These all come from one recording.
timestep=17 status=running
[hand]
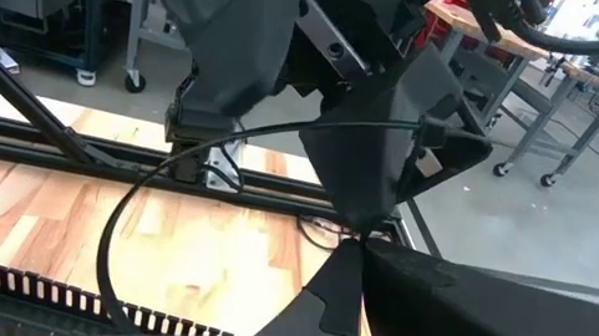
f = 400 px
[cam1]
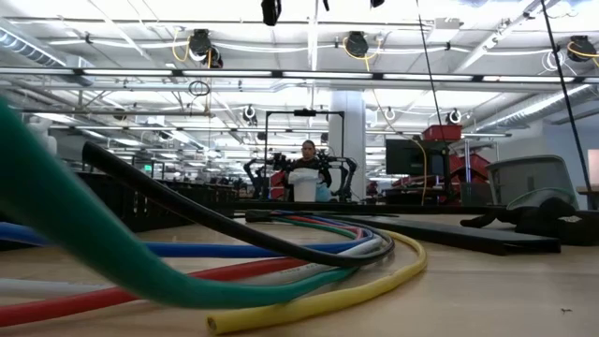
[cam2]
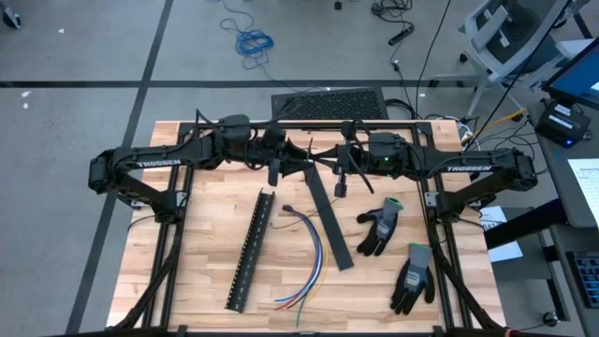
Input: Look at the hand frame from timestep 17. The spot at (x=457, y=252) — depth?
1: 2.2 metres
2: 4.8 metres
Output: 1
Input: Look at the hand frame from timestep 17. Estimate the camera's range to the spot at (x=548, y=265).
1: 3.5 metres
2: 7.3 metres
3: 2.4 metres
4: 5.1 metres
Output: 3
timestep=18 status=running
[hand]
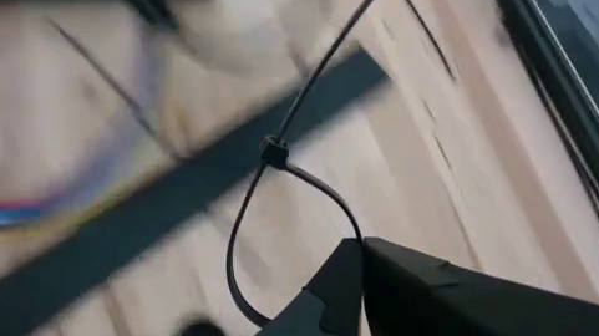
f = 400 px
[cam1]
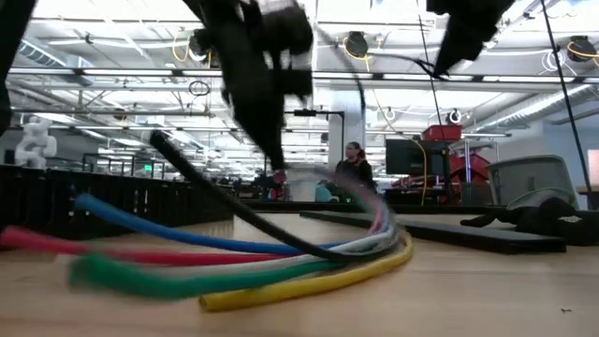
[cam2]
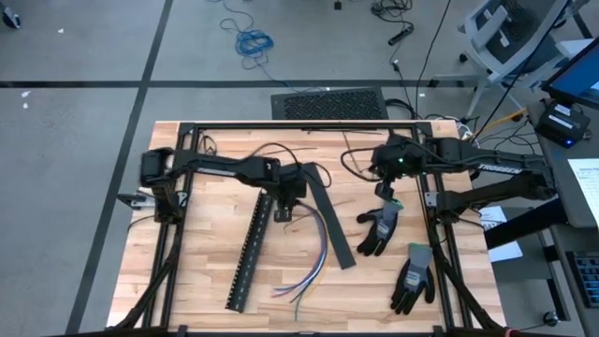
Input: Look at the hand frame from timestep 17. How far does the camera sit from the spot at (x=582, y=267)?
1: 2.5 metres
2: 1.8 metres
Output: 1
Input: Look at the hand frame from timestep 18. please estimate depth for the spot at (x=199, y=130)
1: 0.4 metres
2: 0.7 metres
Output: 1
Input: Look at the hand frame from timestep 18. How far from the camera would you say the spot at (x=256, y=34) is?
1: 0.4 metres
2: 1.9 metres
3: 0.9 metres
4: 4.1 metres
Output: 1
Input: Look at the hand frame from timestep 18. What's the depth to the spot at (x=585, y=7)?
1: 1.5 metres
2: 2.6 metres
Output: 1
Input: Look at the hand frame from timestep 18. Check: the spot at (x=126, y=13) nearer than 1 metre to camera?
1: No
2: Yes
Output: 2
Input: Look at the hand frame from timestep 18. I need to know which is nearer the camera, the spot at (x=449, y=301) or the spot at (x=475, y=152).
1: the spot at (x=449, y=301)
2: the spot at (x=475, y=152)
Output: 1
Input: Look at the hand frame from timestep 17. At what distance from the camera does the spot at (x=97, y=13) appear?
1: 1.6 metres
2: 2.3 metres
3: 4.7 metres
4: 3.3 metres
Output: 2
